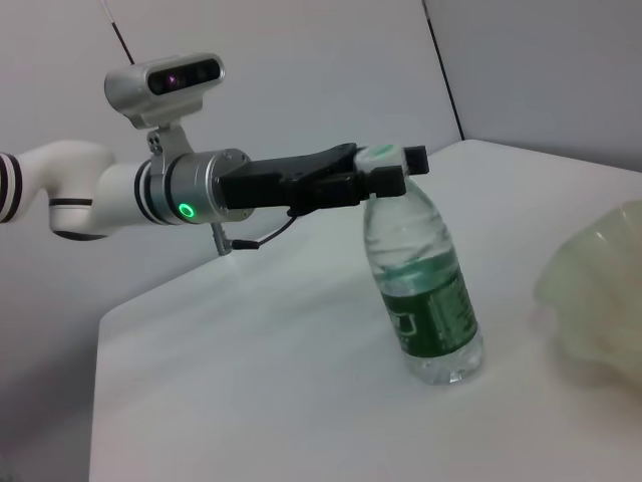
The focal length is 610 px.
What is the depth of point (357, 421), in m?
0.449
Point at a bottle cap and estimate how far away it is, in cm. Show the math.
Location: (375, 156)
Edge pixels: (355, 160), (404, 157)
Apparent size = √((404 − 355)² + (160 − 157)²) = 49 px
Physical size ≈ 3.2 cm
Distance from the camera = focal length × physical size / apparent size = 610 × 3.2 / 49 = 39.8 cm
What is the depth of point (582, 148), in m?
0.726
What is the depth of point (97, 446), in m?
0.545
